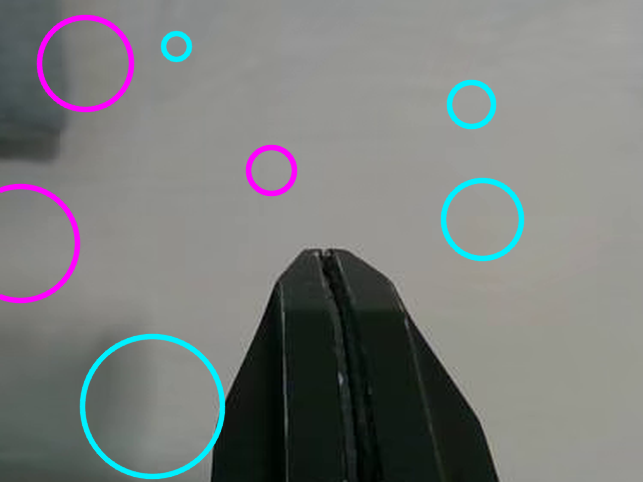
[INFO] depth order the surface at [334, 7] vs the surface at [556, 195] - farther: The surface at [334, 7].
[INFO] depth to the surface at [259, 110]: 34.2 cm.
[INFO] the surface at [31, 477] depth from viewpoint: 31.2 cm.
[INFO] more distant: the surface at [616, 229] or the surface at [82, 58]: The surface at [82, 58].
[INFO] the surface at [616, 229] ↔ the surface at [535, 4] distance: 13.9 cm.
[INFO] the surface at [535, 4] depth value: 37.6 cm.
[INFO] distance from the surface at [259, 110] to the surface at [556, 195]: 14.5 cm.
